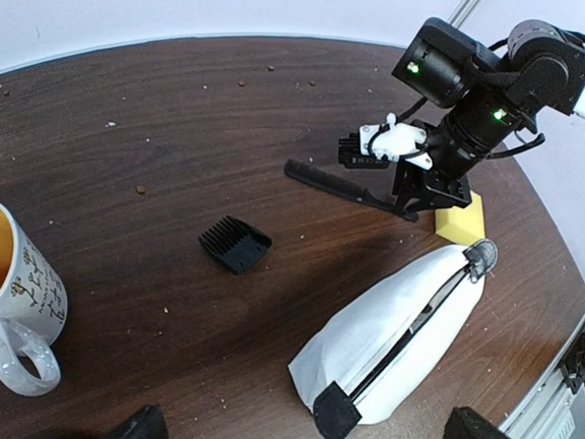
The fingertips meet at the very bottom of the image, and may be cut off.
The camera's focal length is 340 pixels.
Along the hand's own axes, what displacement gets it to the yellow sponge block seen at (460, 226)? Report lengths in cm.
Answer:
Right by 20.6 cm / down by 5.5 cm / forward by 34.4 cm.
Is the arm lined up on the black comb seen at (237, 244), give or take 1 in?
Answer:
No.
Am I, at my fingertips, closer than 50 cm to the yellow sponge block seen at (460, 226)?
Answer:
Yes.
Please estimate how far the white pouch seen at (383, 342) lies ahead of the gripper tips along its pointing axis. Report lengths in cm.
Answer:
Approximately 12.4 cm.
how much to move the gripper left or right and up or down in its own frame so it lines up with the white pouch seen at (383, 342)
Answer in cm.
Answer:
Right by 5.4 cm / down by 6.7 cm.
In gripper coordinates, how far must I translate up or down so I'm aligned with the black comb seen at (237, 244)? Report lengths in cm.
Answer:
Down by 4.1 cm.
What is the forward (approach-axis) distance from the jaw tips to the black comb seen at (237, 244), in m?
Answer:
Approximately 0.241 m.
